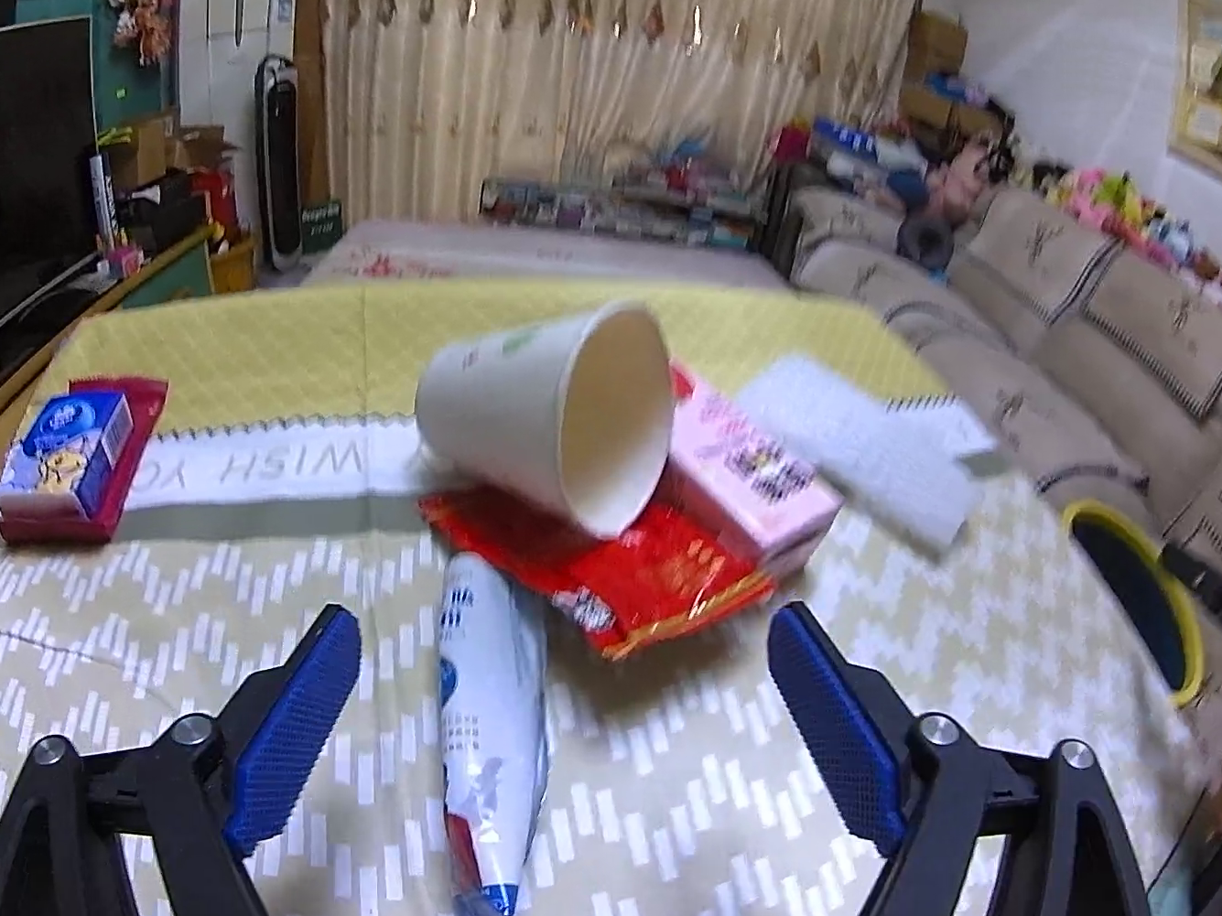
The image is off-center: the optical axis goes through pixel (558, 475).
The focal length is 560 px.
Prompt: From the gripper camera's point of view, where exactly is the red wrapper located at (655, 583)? Please answer with x, y, z in centimeters using the axes x right, y down, z forward.
Response: [3.0, 3.5, 16.4]

Prompt: Estimate the camera-relative 3D coordinates of the paper cup. Units: centimeters. Axes: x right, y down, z forward.
Response: [0.1, -1.5, 15.7]

